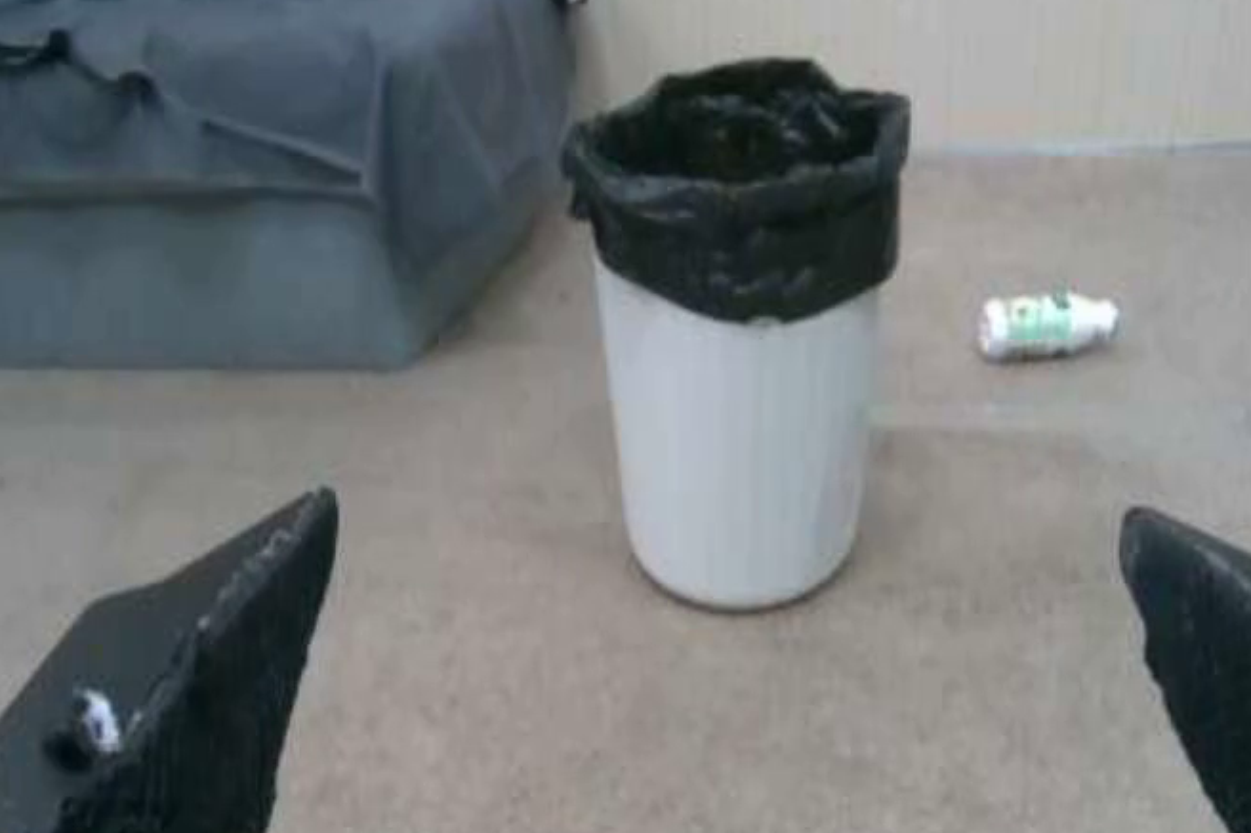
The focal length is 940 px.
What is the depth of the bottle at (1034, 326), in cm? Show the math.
Actual size ≈ 14.7 cm
Edge pixels: (979, 333), (1118, 317)
Size in pixels = √((1118 - 979)² + (333 - 317)²) = 140 px
Depth = focal length · actual size / size in pixels = 940 · 14.7 / 140 = 98.7 cm
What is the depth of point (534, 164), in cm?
132.5
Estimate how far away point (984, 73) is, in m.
1.533
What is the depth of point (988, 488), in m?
0.816
